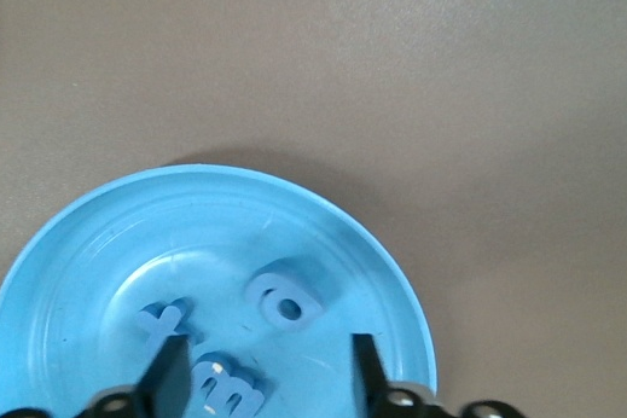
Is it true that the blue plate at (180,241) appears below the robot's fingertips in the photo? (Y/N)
N
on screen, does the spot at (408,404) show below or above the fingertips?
below
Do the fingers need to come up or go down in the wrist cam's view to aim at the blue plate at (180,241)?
up
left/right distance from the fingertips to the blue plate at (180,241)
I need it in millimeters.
43 mm to the left
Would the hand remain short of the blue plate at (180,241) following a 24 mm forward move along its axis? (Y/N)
Y
